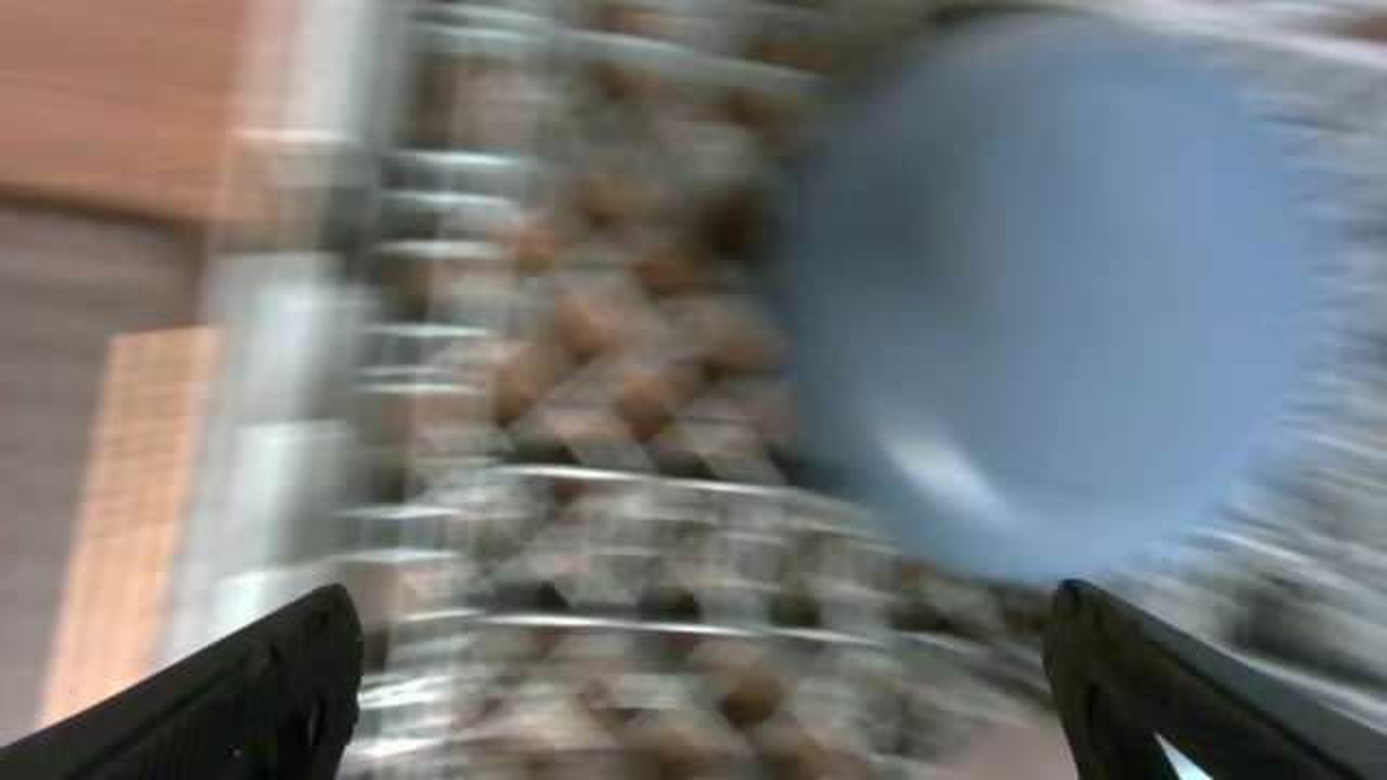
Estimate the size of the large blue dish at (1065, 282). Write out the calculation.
True size ≈ 16.7 cm
Opposite edges: (833, 471), (1258, 117)
Apparent size = √((1258 - 833)² + (471 - 117)²) = 553 px
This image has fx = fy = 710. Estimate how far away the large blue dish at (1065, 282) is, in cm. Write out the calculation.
Distance = focal length · true size / apparent size = 710 · 16.7 / 553 = 21.4 cm
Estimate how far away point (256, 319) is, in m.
0.26
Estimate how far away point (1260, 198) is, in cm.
21.3
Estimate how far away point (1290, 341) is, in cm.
21.6
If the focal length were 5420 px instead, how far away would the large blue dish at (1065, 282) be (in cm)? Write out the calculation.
Distance = focal length · true size / apparent size = 5420 · 16.7 / 553 = 163.7 cm
